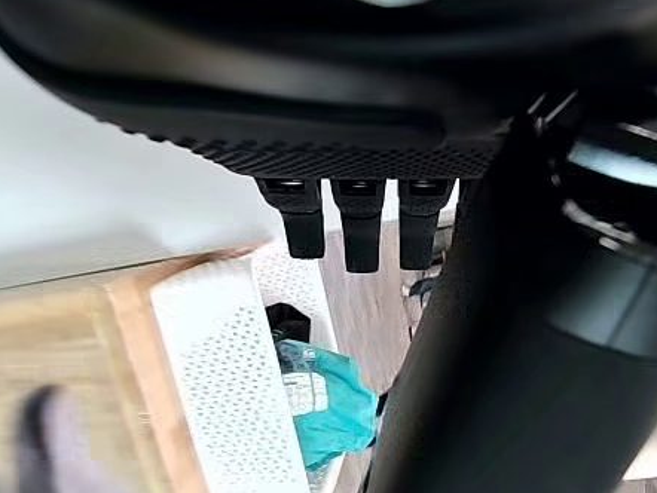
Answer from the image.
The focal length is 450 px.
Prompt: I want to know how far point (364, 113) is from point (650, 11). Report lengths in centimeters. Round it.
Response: 4 centimeters

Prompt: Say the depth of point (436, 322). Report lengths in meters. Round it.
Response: 0.08 meters

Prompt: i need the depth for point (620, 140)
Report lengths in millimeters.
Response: 57 millimeters

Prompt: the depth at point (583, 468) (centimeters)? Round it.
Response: 7 centimeters

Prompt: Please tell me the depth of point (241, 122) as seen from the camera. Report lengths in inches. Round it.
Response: 3 inches

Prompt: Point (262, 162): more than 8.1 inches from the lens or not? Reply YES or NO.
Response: NO

